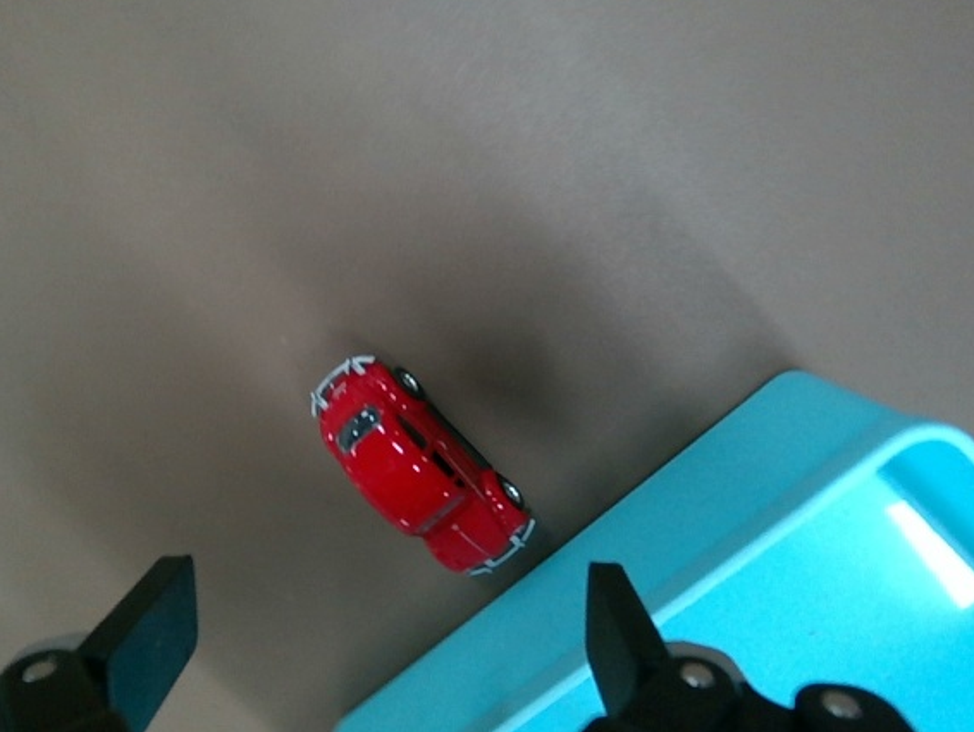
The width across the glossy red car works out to 5.0 cm.
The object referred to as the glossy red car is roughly 11.2 cm long.
